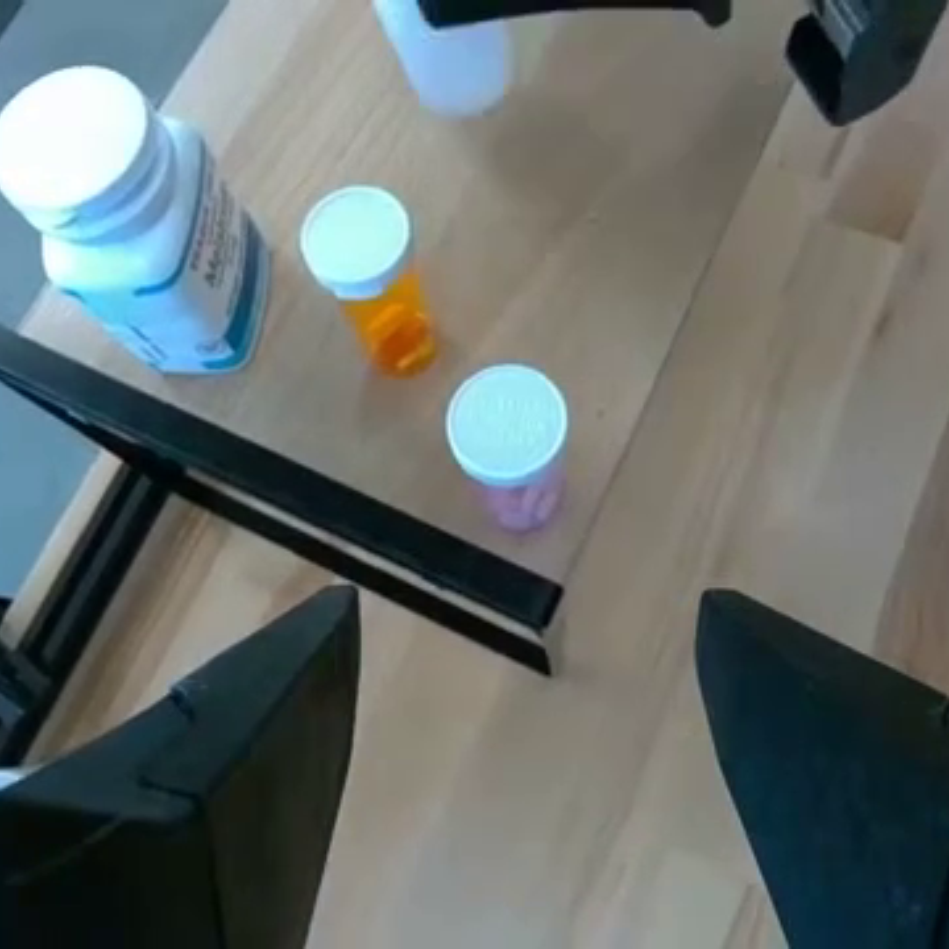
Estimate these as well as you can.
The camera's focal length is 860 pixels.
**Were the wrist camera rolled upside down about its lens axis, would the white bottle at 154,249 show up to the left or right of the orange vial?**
right

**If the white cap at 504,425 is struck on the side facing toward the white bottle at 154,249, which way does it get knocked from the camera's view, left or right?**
right

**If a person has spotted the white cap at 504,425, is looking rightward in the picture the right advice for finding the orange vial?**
no

